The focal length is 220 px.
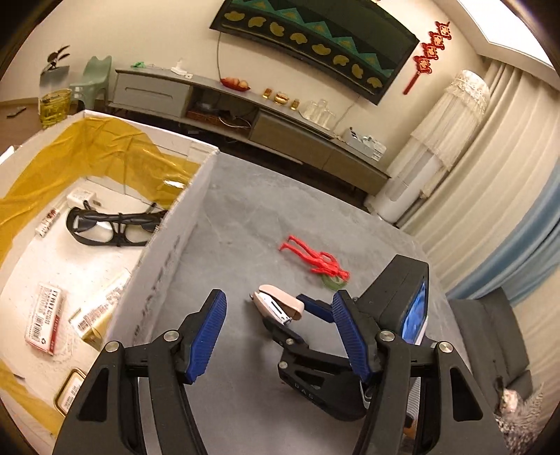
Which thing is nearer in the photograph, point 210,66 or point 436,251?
point 210,66

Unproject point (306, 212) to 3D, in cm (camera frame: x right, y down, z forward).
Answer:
(5.6, -5.1, 45.0)

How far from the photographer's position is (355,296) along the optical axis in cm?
34.1

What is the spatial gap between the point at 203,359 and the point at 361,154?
5.977 ft

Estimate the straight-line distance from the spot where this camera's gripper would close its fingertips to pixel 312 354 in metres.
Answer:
0.078

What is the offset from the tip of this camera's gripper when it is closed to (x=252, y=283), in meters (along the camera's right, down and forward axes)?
(-0.035, 0.025, 0.140)

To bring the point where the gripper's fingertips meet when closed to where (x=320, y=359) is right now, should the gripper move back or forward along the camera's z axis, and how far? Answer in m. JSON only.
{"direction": "forward", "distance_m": 0.025}

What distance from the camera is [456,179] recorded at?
136.1 centimetres

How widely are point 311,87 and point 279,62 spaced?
32.3cm

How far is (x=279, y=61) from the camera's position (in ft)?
3.947

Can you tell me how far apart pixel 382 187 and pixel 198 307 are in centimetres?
181.0

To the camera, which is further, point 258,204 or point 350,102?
point 350,102

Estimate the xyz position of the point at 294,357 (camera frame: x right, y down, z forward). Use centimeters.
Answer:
(1.3, 10.5, 16.6)

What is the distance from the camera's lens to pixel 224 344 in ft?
0.657

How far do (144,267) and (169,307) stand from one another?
0.115 metres

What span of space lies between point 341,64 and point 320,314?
1.673 metres

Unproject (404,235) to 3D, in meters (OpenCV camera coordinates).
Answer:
(0.442, -0.005, 0.669)

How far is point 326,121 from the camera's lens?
1443 mm

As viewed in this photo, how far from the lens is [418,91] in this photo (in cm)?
130.6

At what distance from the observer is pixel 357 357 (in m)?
0.070

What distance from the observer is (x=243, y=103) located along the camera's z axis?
4.614 ft

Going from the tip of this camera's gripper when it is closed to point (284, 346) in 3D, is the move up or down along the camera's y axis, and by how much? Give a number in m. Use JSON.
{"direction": "down", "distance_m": 0.065}

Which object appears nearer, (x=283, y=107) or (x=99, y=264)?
(x=99, y=264)

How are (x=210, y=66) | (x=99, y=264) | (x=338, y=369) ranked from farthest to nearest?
(x=210, y=66)
(x=99, y=264)
(x=338, y=369)

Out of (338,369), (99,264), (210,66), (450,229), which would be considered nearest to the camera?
(338,369)

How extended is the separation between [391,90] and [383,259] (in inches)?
67.78

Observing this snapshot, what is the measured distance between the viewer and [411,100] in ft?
4.527
